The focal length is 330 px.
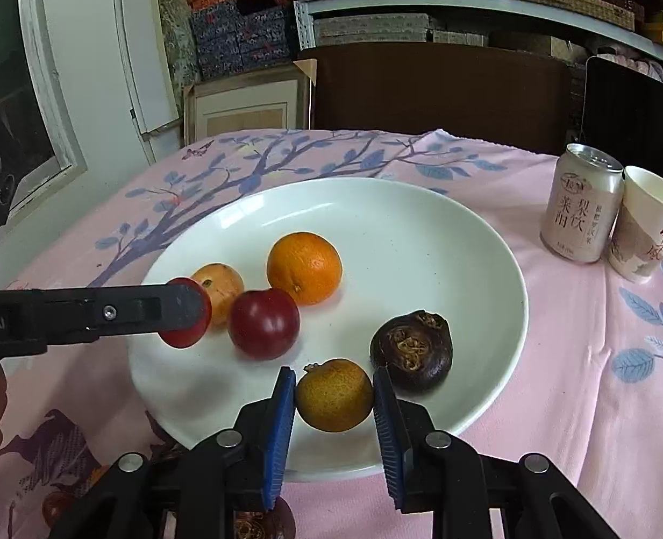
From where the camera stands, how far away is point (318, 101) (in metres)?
1.05

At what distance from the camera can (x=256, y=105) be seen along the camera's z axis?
111.0cm

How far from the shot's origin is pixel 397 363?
15.2 cm

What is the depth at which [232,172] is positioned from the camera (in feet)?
1.41

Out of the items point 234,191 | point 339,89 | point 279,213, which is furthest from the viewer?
point 339,89

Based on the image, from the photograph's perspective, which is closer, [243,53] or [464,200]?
[464,200]

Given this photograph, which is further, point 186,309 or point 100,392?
point 100,392

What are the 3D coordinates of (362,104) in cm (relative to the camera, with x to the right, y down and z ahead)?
(9.9, -54.7, 99.8)

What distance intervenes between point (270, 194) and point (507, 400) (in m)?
0.25

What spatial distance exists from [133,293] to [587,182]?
28.6 centimetres

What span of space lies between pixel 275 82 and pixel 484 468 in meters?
1.24

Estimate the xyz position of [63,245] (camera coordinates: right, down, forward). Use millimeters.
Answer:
(-380, -42, 357)

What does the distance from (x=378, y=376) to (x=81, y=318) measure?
0.10m

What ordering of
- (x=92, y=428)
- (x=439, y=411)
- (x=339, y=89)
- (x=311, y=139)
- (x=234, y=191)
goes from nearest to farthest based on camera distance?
(x=439, y=411)
(x=92, y=428)
(x=234, y=191)
(x=311, y=139)
(x=339, y=89)

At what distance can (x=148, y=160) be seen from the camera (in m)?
1.25

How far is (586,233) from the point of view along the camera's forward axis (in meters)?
0.21

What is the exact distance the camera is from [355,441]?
136 mm

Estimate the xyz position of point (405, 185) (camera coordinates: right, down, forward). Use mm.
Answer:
(64, -73, 275)

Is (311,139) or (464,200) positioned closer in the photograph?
(464,200)

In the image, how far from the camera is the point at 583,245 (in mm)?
214

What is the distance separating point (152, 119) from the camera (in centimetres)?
119.1

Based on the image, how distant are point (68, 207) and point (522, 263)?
141.1 cm

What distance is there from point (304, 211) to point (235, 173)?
188mm
